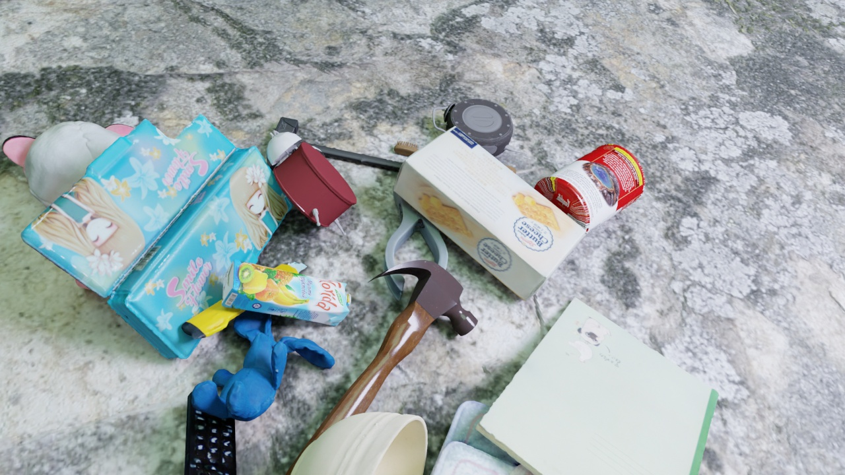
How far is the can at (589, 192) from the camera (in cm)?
75.6
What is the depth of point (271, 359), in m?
0.517
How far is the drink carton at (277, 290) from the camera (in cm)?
61.1
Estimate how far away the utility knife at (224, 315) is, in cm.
62.0
